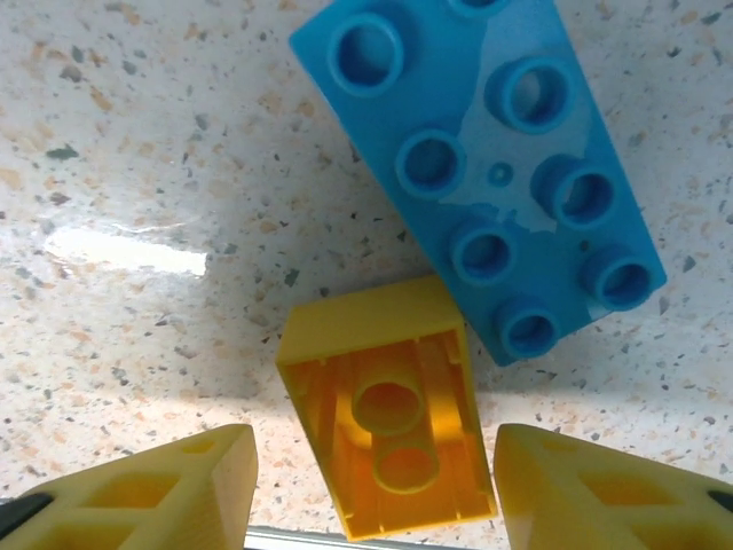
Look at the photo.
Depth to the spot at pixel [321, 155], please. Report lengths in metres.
0.083m
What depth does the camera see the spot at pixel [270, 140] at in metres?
0.082m
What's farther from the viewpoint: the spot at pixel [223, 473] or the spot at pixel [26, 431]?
the spot at pixel [26, 431]
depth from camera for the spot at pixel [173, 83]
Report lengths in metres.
0.077m
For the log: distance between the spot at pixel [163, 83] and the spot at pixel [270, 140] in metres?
0.020m
